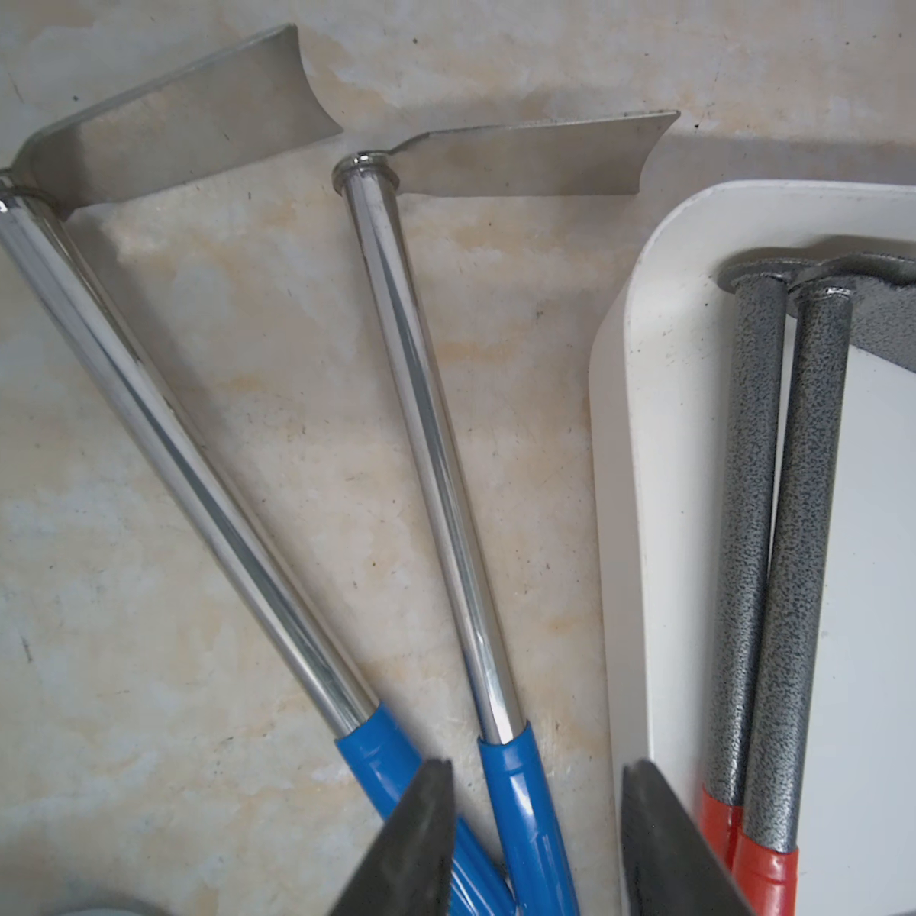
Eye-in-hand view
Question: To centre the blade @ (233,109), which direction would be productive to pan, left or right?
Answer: left

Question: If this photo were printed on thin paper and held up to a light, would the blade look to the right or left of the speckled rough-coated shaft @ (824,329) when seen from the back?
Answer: right

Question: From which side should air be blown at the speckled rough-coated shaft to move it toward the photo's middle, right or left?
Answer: right

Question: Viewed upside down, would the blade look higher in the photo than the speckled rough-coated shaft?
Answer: no

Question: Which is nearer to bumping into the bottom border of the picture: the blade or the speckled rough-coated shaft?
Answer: the speckled rough-coated shaft

